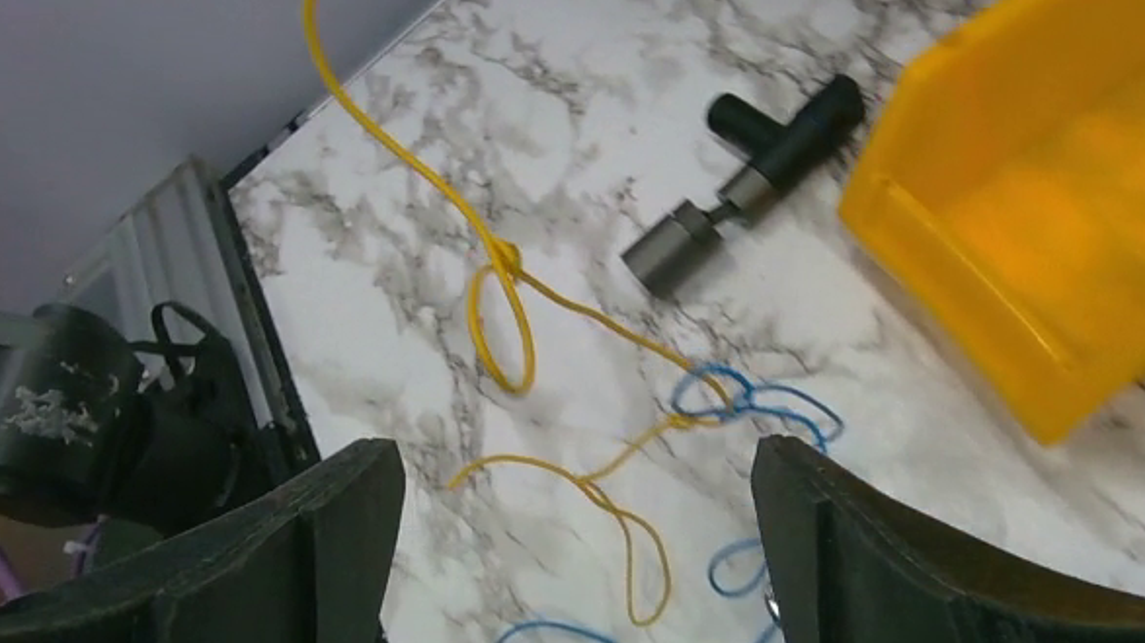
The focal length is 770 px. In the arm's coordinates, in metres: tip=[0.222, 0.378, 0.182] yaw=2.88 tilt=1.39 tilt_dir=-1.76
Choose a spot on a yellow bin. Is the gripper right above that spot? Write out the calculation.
Yellow bin: pixel (1036, 186)
Spot straight below the gripper: (769, 604)
Offset right in the picture: about 0.126 m
Offset up in the picture: about 0.147 m
Picture right, in the arm's axes = (cos(yaw), sin(yaw)) = (cos(2.88), sin(2.88)) = (-0.966, 0.259)
Picture up, in the arm's axes = (-sin(yaw), cos(yaw)) = (-0.259, -0.966)
Move = offset right * picture right + offset up * picture up = 0.126 * (-0.966, 0.259) + 0.147 * (-0.259, -0.966) = (-0.160, -0.109) m
Goal = tip + move = (0.222, 0.378) + (-0.160, -0.109) = (0.062, 0.269) m
Length of the move = sqrt((-0.160)^2 + (-0.109)^2) = 0.194 m
Lined up (within 0.02 m)? 0.194 >= 0.02, so no
